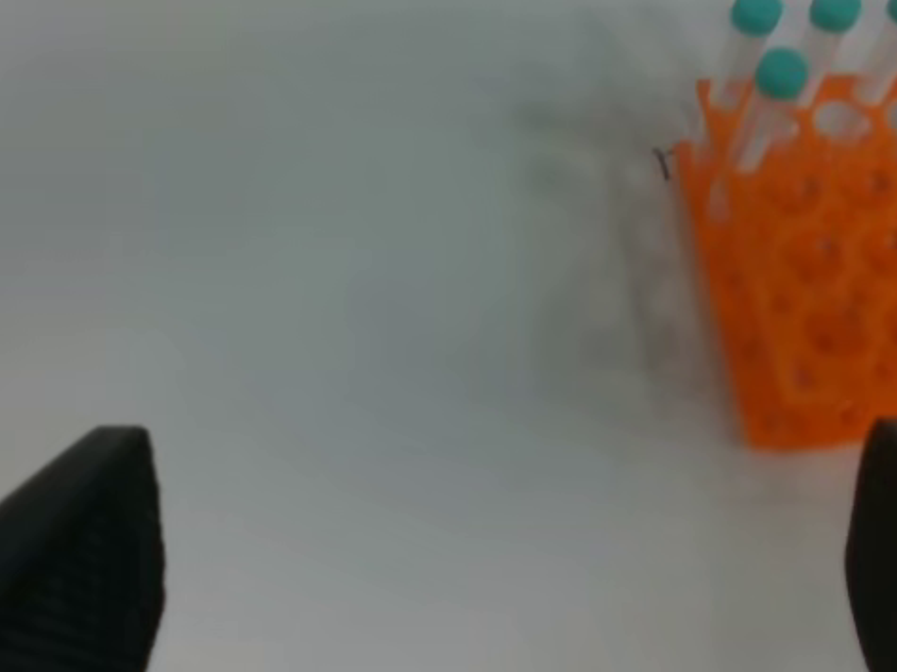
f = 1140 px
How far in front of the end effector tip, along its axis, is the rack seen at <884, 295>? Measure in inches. The rack seen at <884, 295> is 13.3 in ahead.
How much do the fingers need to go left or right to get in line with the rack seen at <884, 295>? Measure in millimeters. 172 mm to the right, more or less.
